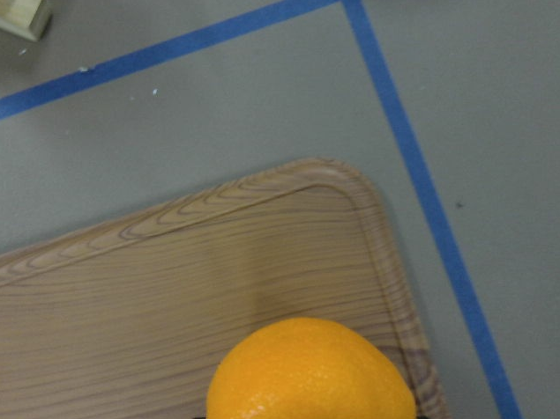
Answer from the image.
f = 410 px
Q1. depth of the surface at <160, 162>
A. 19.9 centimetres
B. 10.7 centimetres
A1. A

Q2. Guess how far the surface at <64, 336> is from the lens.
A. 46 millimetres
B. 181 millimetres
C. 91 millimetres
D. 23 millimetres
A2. B

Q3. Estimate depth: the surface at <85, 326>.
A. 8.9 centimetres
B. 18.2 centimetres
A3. B

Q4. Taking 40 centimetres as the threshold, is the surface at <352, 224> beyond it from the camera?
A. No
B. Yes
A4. A

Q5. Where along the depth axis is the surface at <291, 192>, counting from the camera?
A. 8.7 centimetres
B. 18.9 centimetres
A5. B

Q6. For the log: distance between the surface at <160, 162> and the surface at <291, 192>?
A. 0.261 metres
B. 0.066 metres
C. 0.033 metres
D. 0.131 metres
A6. B

